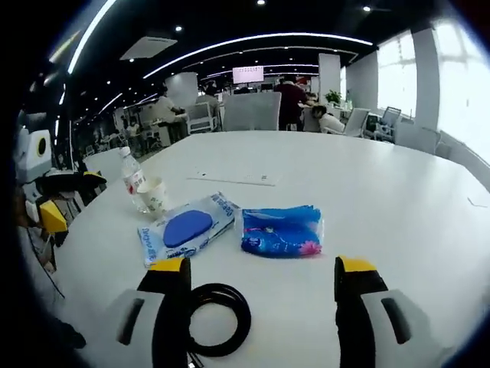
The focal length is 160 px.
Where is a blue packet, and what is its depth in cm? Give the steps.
Pixel: (282, 230)
Edge pixels: (278, 208), (281, 257)
Size in the image = √((281 - 278)² + (257 - 208)²) = 49 px
Actual size ≈ 8.4 cm
Depth = focal length × actual size / size in the image = 160 × 8.4 / 49 = 27.4 cm
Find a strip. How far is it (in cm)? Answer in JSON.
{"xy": [233, 178], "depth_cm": 48.9}
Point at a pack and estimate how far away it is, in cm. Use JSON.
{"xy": [187, 228], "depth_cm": 30.0}
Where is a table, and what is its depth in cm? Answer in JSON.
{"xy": [367, 176], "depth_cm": 45.3}
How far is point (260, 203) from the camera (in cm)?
37.9
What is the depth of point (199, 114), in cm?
293.8
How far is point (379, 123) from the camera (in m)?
2.013
